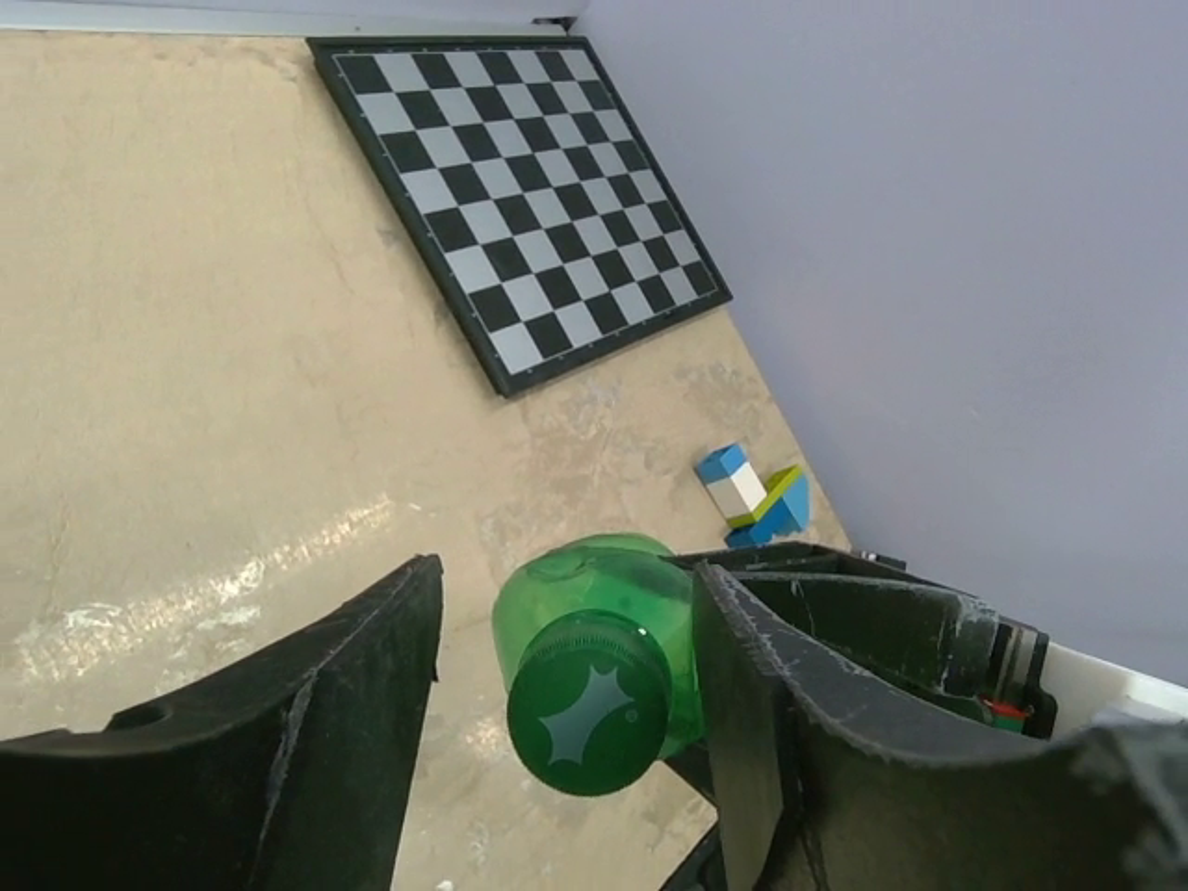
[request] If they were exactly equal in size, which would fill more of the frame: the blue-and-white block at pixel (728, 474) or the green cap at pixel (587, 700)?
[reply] The green cap.
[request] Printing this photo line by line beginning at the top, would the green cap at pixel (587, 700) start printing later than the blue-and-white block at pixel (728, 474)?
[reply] Yes.
